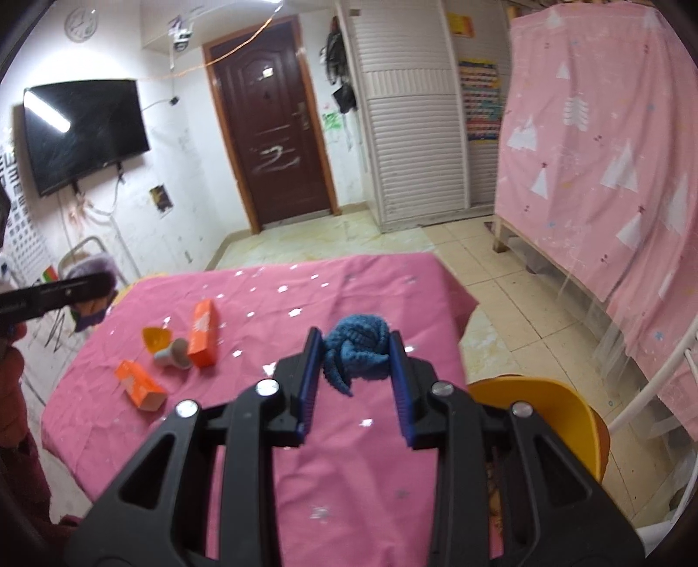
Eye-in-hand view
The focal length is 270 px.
what depth is pixel (293, 127) at
Answer in metres. Round it.
2.1
what depth is pixel (211, 138) at
Answer in metres. Round it.
2.0
what depth is pixel (183, 259) at
Answer in metres. Round it.
1.7
